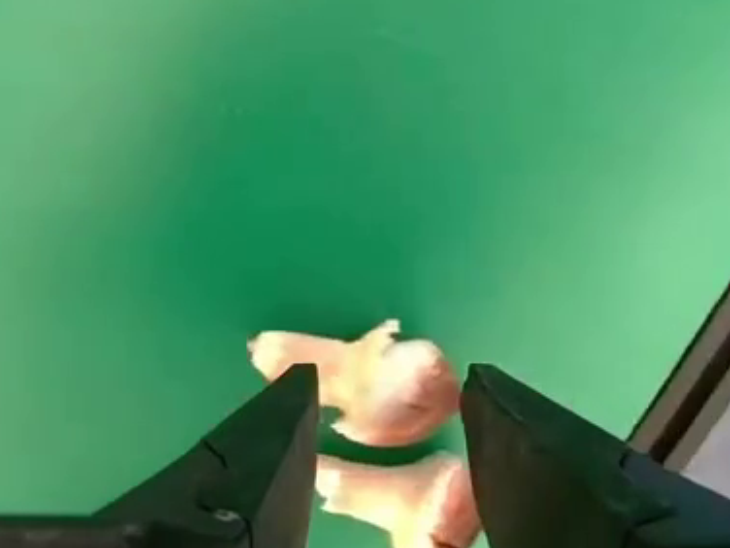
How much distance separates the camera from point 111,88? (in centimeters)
around 11.7cm
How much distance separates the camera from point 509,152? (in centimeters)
around 13.6cm
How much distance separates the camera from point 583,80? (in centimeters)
around 13.5cm
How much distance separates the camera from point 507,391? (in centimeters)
around 9.1cm
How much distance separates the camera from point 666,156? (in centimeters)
around 14.4cm
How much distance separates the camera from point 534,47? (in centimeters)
around 13.1cm
